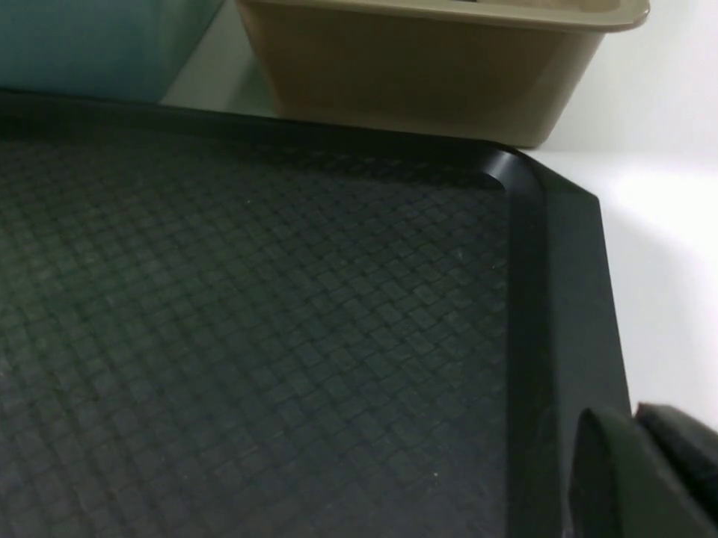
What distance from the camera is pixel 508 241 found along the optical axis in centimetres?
32.9

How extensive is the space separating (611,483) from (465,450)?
161mm

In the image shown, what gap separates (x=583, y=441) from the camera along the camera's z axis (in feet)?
0.343

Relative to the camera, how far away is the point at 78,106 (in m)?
0.405

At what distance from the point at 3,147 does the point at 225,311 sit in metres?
0.189

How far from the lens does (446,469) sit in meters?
0.236

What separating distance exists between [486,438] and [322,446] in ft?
0.195

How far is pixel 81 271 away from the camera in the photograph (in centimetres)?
31.6

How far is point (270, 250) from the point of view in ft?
1.069

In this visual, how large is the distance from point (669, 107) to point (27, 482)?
411 millimetres

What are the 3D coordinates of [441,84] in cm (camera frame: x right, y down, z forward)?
(4.5, -10.0, 36.9)

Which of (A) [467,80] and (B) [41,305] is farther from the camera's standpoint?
(A) [467,80]

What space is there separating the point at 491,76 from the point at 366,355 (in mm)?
174

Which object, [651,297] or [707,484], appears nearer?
[707,484]

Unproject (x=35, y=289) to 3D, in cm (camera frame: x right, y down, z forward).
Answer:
(-14.3, 0.9, 30.7)

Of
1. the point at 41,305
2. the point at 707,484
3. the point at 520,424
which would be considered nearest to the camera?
the point at 707,484

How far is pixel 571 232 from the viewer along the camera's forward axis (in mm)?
291

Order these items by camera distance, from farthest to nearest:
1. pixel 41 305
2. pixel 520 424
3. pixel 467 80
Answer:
pixel 467 80
pixel 41 305
pixel 520 424

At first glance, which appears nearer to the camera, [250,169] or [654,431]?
[654,431]

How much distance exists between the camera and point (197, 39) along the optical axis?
47.5 cm

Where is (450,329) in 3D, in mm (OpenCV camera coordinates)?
(39, 26, 286)

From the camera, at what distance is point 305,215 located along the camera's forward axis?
13.60 inches

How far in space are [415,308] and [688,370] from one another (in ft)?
0.382
